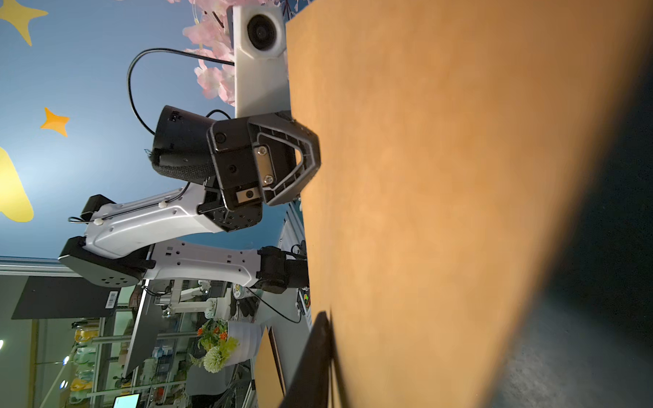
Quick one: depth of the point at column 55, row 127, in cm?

approx. 60 cm

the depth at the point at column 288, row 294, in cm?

approx. 76 cm

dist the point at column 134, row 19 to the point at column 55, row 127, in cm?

approx. 30 cm

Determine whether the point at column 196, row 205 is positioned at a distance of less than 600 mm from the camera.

yes

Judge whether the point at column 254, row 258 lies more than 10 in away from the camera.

yes

